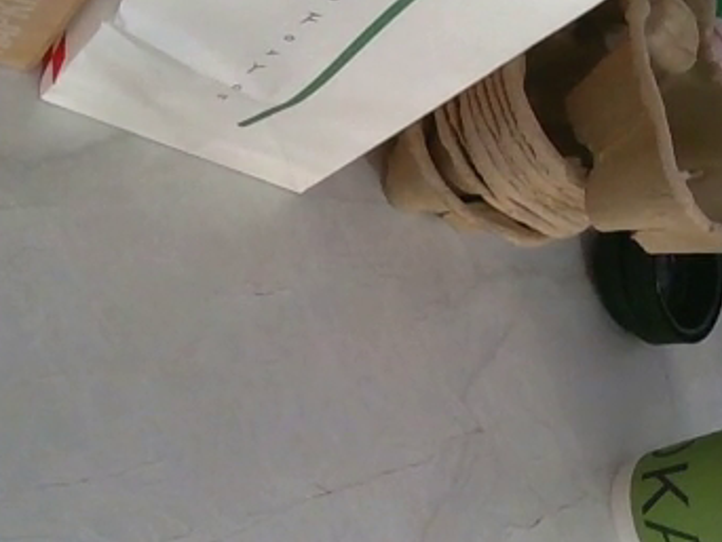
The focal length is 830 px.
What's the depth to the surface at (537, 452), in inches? 15.9
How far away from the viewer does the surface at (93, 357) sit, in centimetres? 26.9
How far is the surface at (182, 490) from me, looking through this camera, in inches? 10.8
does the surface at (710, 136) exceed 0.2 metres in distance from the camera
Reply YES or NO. YES.
